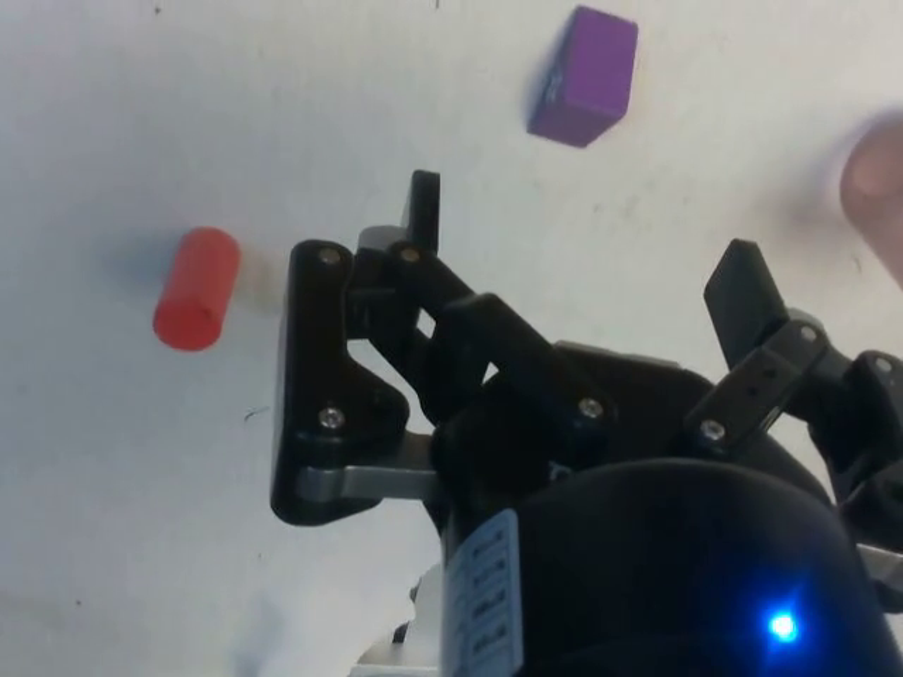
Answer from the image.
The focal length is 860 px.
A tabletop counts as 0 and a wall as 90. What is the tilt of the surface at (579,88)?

44 degrees

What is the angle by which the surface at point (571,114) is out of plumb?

45 degrees

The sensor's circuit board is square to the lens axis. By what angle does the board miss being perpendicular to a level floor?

52 degrees

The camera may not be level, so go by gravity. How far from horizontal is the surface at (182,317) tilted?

7 degrees

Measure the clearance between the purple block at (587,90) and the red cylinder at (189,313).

0.146 m

